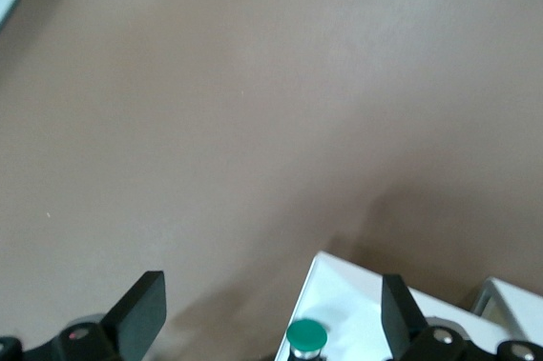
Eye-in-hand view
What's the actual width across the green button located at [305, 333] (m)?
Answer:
0.038 m wide.
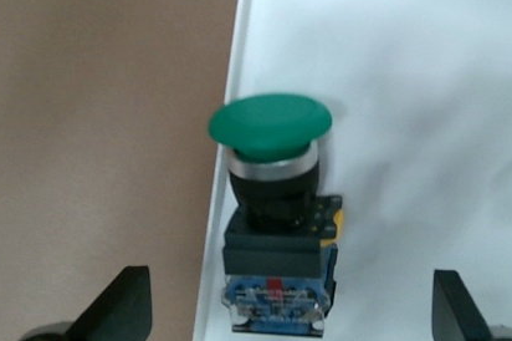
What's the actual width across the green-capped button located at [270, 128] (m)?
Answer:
0.049 m wide.
